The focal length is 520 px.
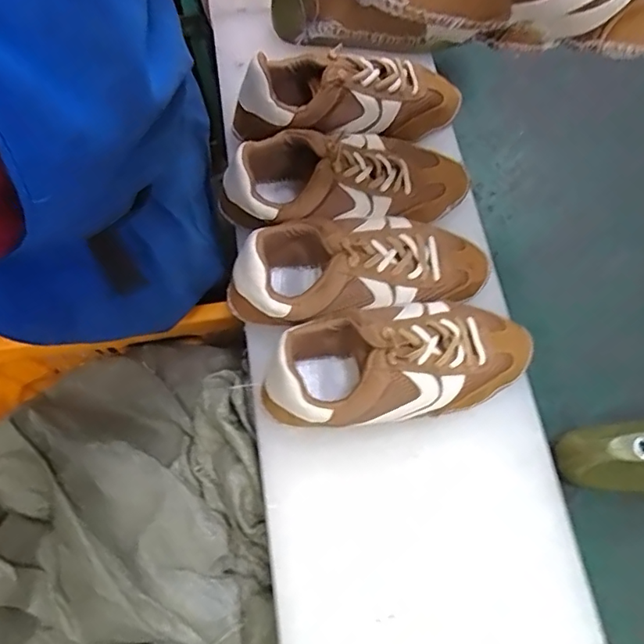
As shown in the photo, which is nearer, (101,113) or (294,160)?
(101,113)

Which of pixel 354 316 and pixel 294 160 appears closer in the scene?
pixel 354 316

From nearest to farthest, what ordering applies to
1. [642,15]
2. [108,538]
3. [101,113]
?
[101,113], [642,15], [108,538]

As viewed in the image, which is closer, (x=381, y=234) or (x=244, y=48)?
(x=381, y=234)

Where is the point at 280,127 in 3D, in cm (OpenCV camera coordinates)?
(-3.9, -18.3, 49.1)

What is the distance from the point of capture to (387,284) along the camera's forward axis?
43.6 cm

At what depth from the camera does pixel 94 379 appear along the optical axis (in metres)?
0.58

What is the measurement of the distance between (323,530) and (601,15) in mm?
393

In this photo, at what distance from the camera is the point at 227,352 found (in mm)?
605

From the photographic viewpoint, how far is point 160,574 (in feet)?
1.60

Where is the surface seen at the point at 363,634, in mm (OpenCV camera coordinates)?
(31, 234, 391)

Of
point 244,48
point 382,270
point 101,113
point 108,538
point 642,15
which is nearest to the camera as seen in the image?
point 101,113

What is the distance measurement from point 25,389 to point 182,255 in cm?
35.6

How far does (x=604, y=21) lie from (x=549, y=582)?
1.301 feet

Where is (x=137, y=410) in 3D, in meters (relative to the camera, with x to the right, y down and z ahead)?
(-0.199, 0.096, 0.565)

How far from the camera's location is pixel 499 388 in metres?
0.45

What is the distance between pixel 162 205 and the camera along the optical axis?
1.369 feet

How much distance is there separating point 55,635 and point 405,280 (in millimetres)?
467

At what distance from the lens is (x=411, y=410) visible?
1.366 feet

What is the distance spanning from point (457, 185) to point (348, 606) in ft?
1.26

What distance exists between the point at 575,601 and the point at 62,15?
0.50 meters

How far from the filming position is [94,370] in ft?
1.92

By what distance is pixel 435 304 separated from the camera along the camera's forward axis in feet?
1.40
